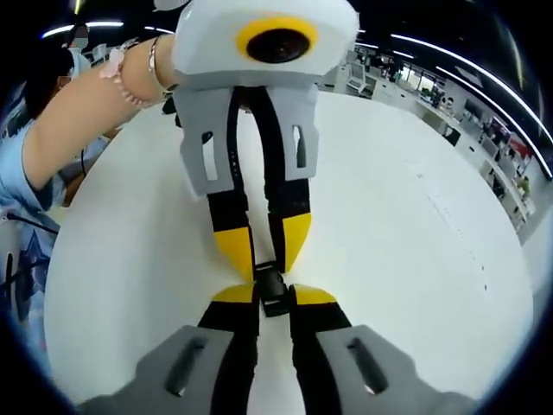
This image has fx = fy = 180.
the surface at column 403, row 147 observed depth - 0.295 m
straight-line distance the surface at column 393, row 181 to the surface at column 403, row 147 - 0.157 m
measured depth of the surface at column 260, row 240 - 0.143 m
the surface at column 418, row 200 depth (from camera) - 0.193 m
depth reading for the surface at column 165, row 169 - 0.193 m
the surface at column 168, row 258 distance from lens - 0.124 m
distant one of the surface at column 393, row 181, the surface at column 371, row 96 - the surface at column 371, row 96
